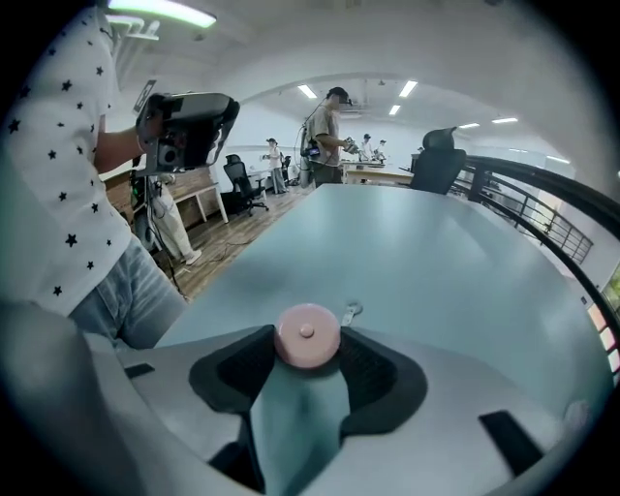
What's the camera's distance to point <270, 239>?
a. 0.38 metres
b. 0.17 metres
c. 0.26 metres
c
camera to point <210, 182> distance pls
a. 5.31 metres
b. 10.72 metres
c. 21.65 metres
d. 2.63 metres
d
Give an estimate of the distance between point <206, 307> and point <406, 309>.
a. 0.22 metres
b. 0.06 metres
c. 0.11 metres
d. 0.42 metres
a
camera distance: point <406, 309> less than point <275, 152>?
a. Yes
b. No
a
